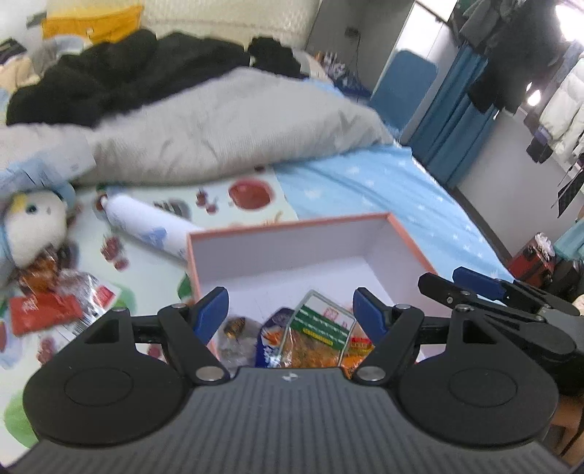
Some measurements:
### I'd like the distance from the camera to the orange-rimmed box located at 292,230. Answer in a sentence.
Along the camera's viewing axis, the orange-rimmed box located at 292,230 is 37.8 cm out.

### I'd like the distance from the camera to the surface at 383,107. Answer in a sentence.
Along the camera's viewing axis, the surface at 383,107 is 166.7 cm out.

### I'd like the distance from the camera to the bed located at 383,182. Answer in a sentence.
Along the camera's viewing axis, the bed located at 383,182 is 73.9 cm out.

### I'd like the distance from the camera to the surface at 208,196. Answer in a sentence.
Along the camera's viewing axis, the surface at 208,196 is 51.4 cm out.

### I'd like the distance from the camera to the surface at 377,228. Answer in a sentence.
Along the camera's viewing axis, the surface at 377,228 is 46.8 cm out.

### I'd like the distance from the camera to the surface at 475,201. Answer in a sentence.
Along the camera's viewing axis, the surface at 475,201 is 198.4 cm out.

